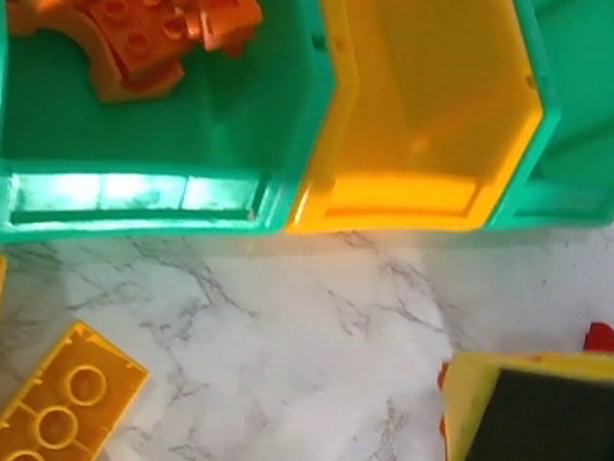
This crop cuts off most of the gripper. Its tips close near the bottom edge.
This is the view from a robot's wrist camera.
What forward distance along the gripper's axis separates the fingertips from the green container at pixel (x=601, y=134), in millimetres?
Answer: 310mm more.
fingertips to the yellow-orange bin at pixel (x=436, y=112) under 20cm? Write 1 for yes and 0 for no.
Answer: 0
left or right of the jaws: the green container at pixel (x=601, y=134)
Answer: Right, that's it.
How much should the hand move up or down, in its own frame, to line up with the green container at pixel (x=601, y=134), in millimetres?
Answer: It's 66mm down.
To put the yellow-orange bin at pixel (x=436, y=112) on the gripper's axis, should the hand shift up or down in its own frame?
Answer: Go down.
